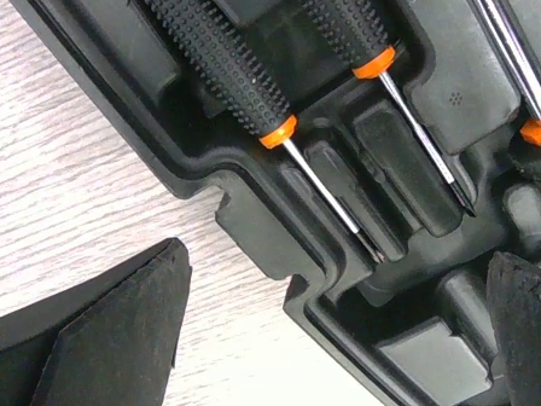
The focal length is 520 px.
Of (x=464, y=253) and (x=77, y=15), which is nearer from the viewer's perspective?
(x=77, y=15)

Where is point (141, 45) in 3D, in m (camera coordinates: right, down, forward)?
(-0.025, -0.032, 0.110)

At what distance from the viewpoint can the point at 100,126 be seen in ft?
0.538

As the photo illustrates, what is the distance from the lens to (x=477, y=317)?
159mm

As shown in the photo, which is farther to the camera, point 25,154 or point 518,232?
point 25,154

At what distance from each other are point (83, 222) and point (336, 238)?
0.088 metres

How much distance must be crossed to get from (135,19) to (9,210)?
10.1 cm

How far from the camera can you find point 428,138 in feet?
0.404

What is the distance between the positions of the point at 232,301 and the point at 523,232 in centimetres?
10.2

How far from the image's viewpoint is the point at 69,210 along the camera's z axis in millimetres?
179

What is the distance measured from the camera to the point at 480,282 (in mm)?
155

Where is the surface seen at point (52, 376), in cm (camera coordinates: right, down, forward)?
(-3.3, 2.7, 8.6)

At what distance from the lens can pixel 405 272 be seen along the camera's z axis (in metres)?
0.159

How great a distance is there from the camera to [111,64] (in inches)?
4.29

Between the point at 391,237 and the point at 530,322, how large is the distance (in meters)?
0.044

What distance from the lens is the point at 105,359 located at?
0.337 ft

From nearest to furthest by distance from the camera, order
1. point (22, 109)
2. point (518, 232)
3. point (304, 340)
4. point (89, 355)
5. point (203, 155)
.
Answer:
1. point (89, 355)
2. point (203, 155)
3. point (518, 232)
4. point (22, 109)
5. point (304, 340)

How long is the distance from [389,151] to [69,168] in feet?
0.331

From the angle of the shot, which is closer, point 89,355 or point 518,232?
point 89,355

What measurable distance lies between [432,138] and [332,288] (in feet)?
0.181

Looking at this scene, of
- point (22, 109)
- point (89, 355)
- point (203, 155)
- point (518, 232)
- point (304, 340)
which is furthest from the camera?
point (304, 340)

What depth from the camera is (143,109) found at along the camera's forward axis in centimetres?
11.2

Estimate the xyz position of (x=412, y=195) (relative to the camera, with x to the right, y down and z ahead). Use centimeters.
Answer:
(3.8, -0.2, 13.5)
